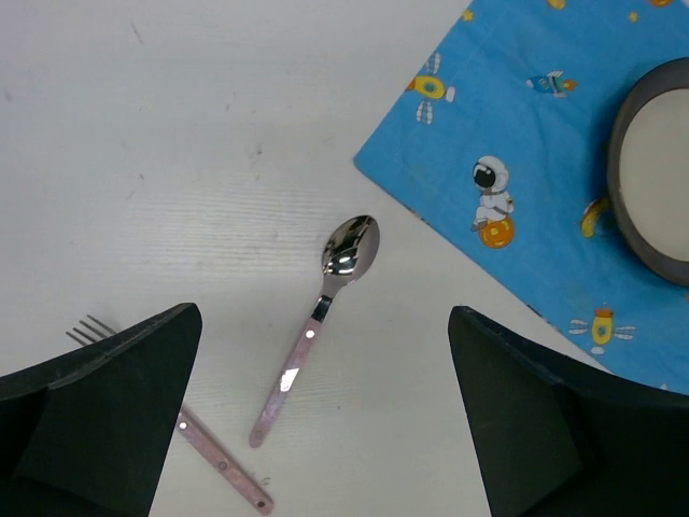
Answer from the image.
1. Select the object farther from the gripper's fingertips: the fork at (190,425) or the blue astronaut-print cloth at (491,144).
the blue astronaut-print cloth
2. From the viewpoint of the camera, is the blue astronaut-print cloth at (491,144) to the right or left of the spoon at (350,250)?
right
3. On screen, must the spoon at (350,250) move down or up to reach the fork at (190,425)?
down
